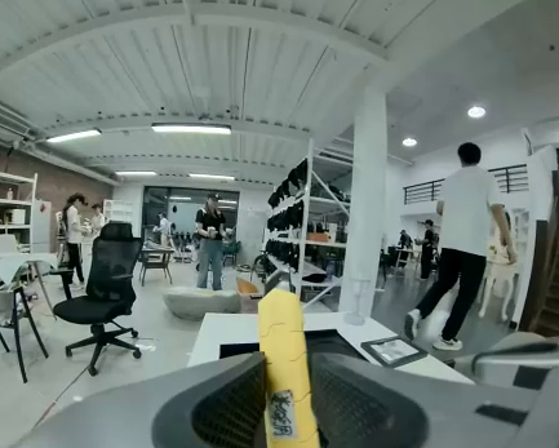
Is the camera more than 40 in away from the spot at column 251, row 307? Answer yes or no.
yes
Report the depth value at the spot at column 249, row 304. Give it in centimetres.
232.5 cm
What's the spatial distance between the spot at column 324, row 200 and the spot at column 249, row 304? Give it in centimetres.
155.2 cm
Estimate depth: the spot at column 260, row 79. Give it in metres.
2.266 m
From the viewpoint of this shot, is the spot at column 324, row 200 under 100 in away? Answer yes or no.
yes
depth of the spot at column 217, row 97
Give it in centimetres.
263.2 cm
